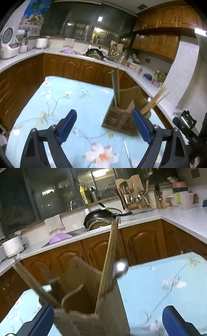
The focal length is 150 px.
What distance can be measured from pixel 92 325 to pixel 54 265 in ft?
4.201

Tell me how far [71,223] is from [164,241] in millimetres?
1111

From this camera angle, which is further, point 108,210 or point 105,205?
point 105,205

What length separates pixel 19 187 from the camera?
1878 millimetres

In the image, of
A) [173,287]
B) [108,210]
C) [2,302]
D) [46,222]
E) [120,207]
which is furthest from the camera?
[46,222]

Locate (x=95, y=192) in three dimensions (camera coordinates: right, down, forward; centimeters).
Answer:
(-9.4, -71.8, 174.3)

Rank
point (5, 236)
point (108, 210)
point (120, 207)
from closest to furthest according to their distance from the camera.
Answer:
point (108, 210) < point (120, 207) < point (5, 236)

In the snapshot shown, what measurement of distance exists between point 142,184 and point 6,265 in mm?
1679

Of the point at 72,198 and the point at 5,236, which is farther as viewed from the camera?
the point at 5,236

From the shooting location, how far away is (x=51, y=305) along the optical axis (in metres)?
0.273

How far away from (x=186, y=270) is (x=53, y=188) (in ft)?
6.365

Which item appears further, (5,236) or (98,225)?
(5,236)

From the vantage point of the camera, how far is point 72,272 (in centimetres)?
28.5

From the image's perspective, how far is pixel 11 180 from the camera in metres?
1.839

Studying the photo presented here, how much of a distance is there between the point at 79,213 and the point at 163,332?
1682 mm

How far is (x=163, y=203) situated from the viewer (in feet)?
4.905

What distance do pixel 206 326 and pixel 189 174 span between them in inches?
65.73

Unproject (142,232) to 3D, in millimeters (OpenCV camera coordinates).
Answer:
(325, -162, 1237)

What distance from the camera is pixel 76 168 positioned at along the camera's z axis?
1.752 meters

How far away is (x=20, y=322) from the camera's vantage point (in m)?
0.427

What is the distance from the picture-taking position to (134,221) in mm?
1239

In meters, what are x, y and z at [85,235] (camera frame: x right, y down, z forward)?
(-0.154, -0.141, 1.281)

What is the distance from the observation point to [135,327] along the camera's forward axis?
0.294m
